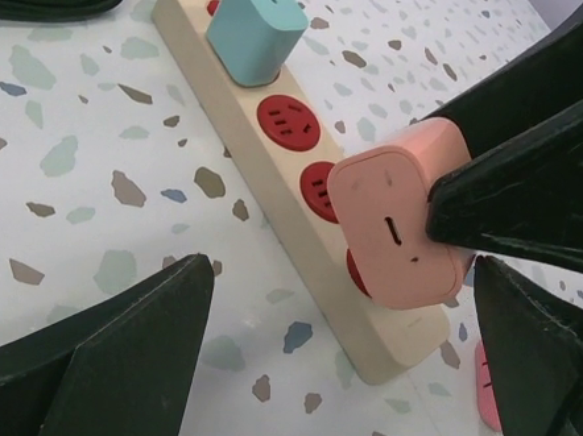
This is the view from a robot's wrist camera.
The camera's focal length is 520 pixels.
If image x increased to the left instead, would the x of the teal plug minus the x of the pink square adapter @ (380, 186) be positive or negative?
Positive
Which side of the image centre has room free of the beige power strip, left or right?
Left
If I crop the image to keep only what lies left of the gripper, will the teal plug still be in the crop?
Yes
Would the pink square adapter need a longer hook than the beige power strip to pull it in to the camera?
No
